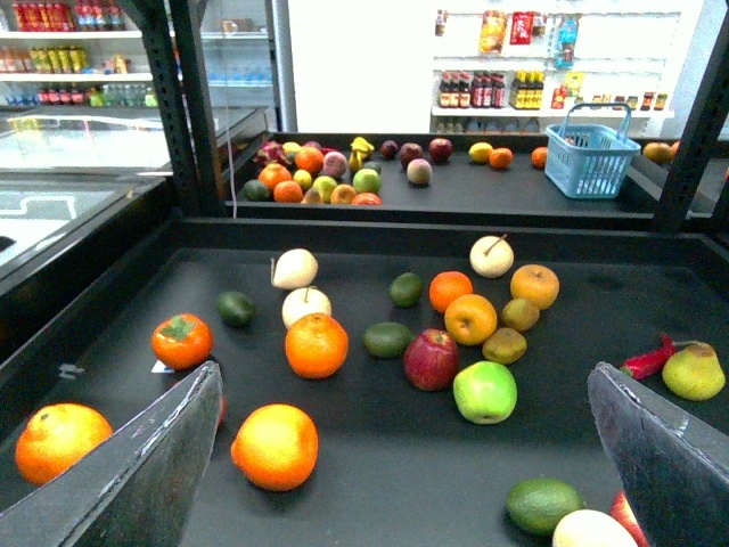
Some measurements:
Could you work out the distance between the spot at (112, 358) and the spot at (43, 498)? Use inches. 30.4 in
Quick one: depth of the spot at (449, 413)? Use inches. 25.1 in
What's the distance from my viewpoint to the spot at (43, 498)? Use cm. 6.3 cm
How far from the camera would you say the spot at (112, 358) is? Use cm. 73.6 cm
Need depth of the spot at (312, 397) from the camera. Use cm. 66.4 cm
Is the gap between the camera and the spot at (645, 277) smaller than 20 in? No
